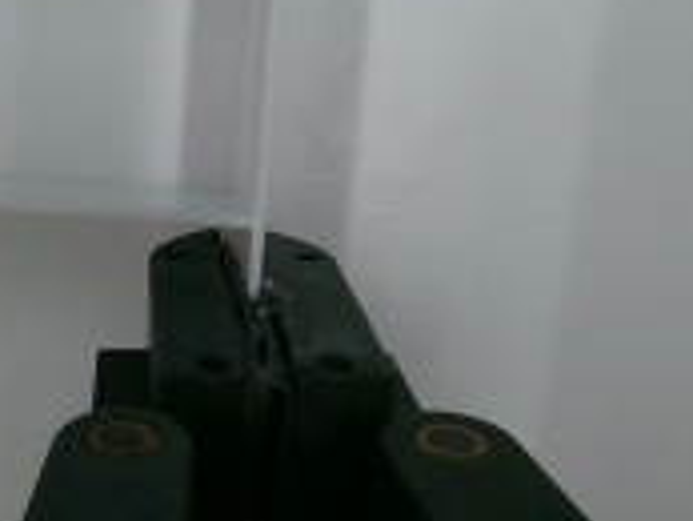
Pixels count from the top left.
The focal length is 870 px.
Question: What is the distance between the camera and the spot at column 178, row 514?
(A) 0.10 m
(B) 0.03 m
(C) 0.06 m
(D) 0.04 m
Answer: C

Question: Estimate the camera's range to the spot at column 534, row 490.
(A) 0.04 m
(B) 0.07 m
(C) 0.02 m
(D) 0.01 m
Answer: B

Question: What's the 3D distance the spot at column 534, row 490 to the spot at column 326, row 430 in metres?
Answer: 0.02 m

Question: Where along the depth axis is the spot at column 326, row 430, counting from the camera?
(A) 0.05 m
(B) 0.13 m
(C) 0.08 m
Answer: C

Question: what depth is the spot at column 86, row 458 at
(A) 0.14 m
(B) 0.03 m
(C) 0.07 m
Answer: C

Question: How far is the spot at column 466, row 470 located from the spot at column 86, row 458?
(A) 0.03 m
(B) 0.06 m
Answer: A

